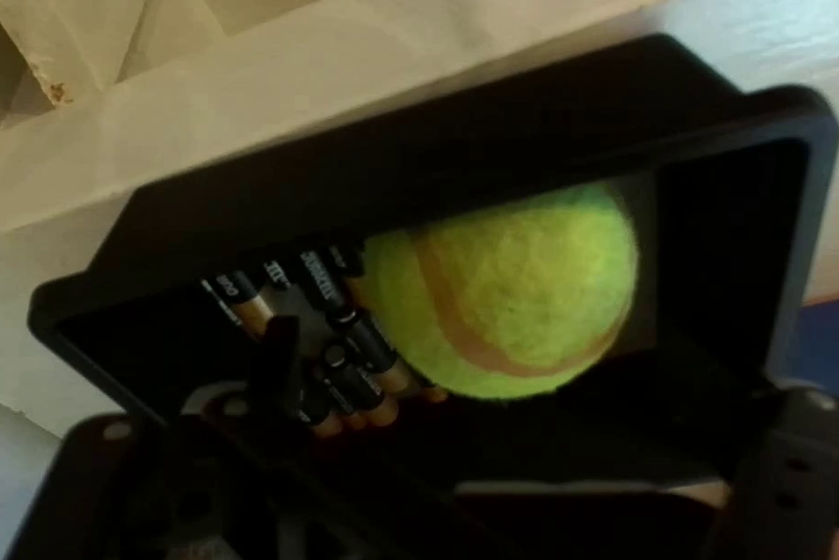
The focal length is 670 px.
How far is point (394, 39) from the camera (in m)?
0.162
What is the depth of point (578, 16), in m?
0.139
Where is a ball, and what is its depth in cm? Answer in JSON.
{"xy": [500, 285], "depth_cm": 13.3}
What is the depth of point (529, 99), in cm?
13.6
